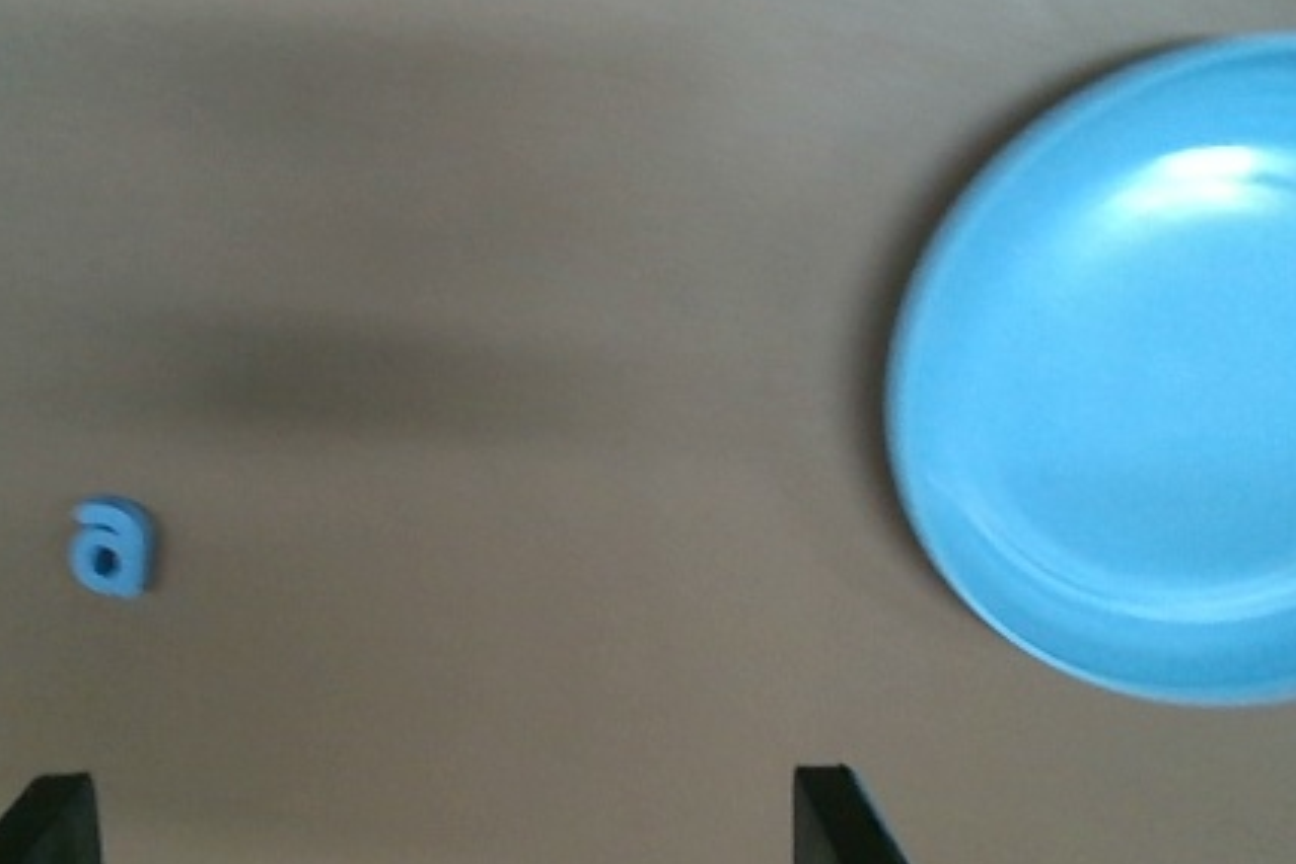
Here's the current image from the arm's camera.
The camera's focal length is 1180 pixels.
Operator: Would a person facing the camera need to reach to their right to get the blue letter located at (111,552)?
Robot: Yes.
Operator: Which way should the blue letter slide to get farther from the centre of the photo, left or right?
Robot: Left.
